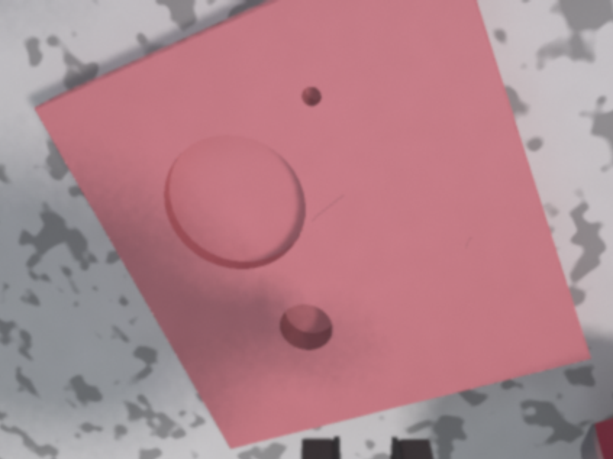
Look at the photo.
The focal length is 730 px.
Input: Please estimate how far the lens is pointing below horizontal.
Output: 64 deg
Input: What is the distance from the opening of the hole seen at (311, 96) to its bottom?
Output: 0.006 m
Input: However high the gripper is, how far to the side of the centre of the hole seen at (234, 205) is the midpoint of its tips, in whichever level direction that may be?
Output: 0.043 m
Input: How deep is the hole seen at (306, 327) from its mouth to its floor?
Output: 0.008 m
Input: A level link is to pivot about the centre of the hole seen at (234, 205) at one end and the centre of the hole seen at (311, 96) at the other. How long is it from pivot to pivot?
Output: 0.032 m
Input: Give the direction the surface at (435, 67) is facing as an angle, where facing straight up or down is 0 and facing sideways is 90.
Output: 0 deg
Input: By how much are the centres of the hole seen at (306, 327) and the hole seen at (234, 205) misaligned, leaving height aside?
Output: 0.036 m
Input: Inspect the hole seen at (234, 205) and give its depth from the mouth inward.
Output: 0.004 m
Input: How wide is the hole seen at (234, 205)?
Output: 0.034 m
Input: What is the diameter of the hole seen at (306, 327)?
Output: 0.013 m
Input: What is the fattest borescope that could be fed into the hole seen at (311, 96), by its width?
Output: 0.004 m
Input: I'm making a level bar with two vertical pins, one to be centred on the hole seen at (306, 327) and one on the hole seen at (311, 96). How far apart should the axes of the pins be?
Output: 0.058 m
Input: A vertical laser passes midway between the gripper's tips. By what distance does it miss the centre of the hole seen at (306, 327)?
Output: 0.020 m
